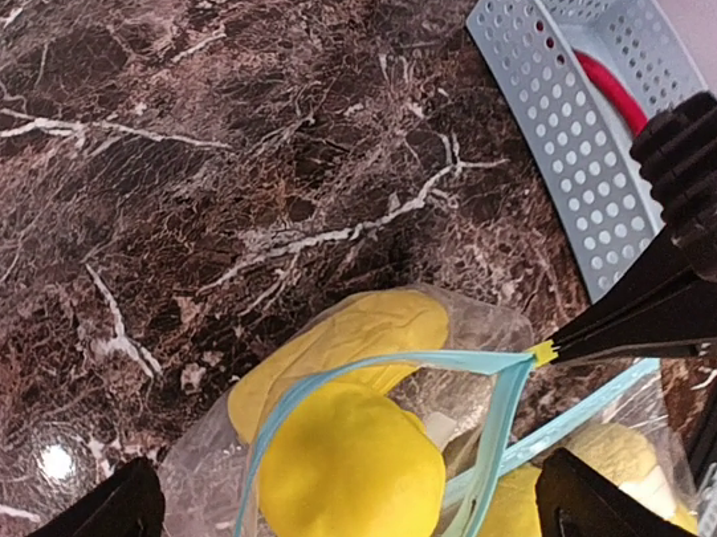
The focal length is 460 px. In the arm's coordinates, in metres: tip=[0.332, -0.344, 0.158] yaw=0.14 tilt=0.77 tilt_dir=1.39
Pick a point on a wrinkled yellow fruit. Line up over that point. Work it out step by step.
Wrinkled yellow fruit: pixel (350, 474)
Going straight down, the gripper lands at: (311, 456)
Gap right in the picture ≈ 0.010 m
Gap up in the picture ≈ -0.005 m
Picture right, in the arm's axes = (cos(yaw), sin(yaw)) = (cos(0.14), sin(0.14)) = (0.990, 0.140)
Picture up, in the arm's axes = (-sin(yaw), cos(yaw)) = (-0.140, 0.990)
Move = gap right × picture right + gap up × picture up = 0.010 × (0.990, 0.140) + (-0.005) × (-0.140, 0.990) = (0.011, -0.004) m
Goal = tip + move = (0.332, -0.344) + (0.011, -0.004) = (0.343, -0.348) m
Length of the move = √(0.011² + (-0.004)²) = 0.012 m
Already lined up (within 0.02 m)? 0.012 < 0.02, so yes
